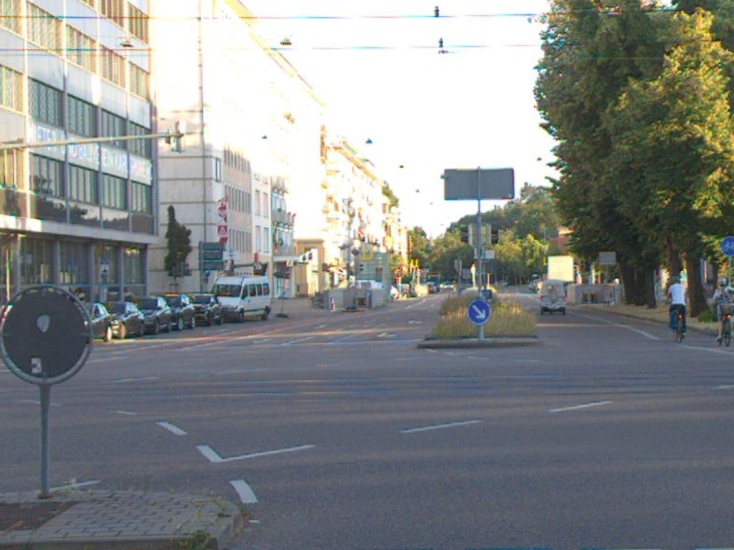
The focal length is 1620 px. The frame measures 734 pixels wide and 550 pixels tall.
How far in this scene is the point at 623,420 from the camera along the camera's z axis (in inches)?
720

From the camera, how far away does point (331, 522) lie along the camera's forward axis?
11.1m

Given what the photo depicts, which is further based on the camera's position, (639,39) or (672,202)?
(639,39)

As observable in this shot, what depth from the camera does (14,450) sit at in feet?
55.0

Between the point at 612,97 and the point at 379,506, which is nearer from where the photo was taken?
the point at 379,506

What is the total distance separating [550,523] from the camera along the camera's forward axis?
36.0 feet

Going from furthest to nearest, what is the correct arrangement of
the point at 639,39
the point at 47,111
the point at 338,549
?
1. the point at 47,111
2. the point at 639,39
3. the point at 338,549

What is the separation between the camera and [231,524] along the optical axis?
34.1 feet

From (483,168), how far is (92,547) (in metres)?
36.8

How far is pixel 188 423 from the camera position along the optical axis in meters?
19.1

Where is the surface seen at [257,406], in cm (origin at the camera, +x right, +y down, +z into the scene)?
(-140, 163, 2120)

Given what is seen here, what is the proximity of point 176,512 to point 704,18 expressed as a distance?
51062mm

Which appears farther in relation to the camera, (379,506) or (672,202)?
(672,202)

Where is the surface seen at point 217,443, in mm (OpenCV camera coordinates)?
(-1511, 1627, 16679)

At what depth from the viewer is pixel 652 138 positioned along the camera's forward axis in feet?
195

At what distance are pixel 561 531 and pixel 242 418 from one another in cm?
925

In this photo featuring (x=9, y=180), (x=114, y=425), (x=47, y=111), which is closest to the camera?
(x=114, y=425)

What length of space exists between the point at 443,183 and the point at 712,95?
16509 mm

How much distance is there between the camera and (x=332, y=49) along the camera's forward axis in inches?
1048

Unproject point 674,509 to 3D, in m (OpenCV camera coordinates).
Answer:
(2.21, 1.61, 11.52)

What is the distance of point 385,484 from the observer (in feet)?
43.0

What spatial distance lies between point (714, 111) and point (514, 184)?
1414cm

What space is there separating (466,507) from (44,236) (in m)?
69.6
